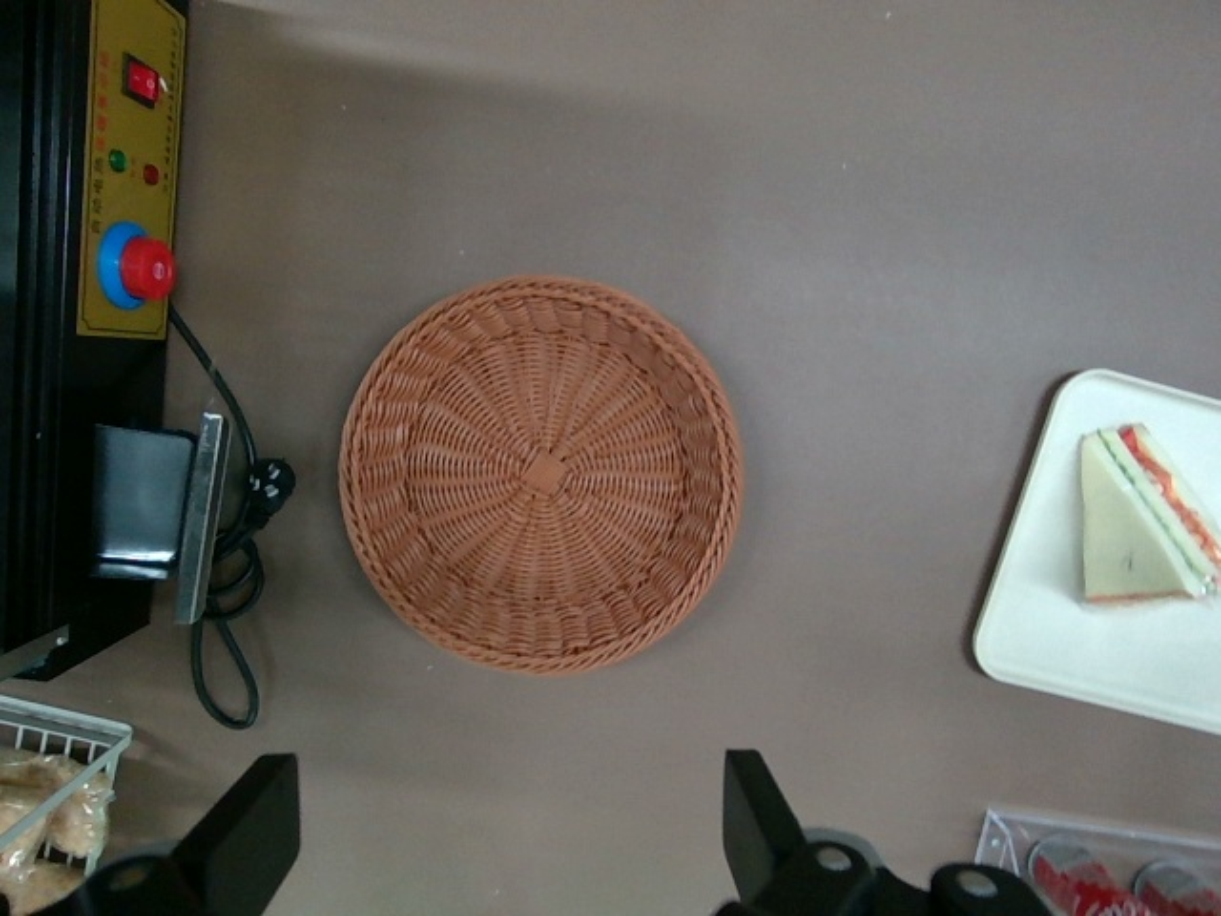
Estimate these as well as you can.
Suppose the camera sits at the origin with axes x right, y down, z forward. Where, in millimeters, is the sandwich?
(395, 57, 542)
